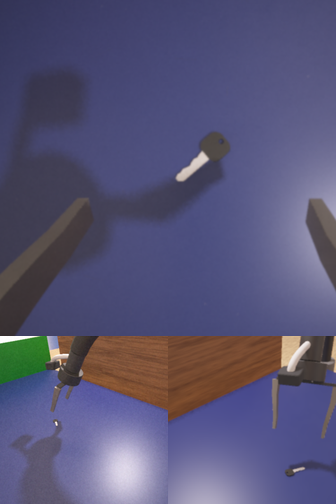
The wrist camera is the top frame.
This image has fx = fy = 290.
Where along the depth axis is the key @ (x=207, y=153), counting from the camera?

21.7 cm

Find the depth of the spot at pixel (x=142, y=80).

23.5 cm

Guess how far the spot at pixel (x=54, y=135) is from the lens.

25.4 cm

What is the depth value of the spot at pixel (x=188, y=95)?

22.6 cm

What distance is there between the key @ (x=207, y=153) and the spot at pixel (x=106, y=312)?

16.6 cm

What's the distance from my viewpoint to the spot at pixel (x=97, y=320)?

23.8 cm

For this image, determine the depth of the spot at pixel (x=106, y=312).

23.6 cm

